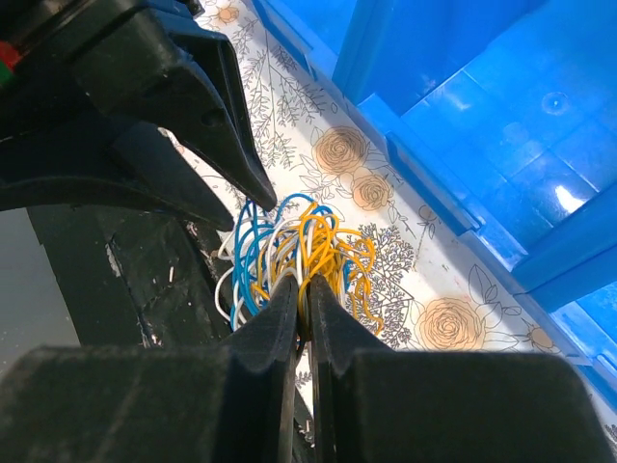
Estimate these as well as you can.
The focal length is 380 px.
From where this photo was taken, how far away is the spot at pixel (35, 282) (cm)? Return JSON. -> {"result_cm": 32.9}
How far into the scene is the spot at pixel (25, 151), counting from the camera (cm)? Return JSON. -> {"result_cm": 10.2}
Determine whether the spot at pixel (403, 55) or the spot at pixel (300, 241) is closer to the camera. Return JSON. -> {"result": "spot at pixel (300, 241)"}
Quick one: depth of the spot at pixel (251, 121) (cm)? Return JSON. -> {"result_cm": 30.9}
Between the spot at pixel (336, 355) and the spot at pixel (345, 213), which is nearer the lens? Return JSON. -> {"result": "spot at pixel (336, 355)"}
If you measured straight from the spot at pixel (25, 151) to the spot at pixel (300, 241) with a ruler, what would you get (cm)? Return JSON. -> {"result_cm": 8.9}
